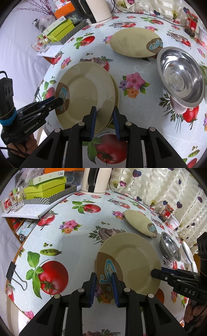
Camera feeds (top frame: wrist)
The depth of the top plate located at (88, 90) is 149 mm.
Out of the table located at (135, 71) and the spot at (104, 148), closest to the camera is the spot at (104, 148).
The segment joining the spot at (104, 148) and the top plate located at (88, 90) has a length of 117 mm.
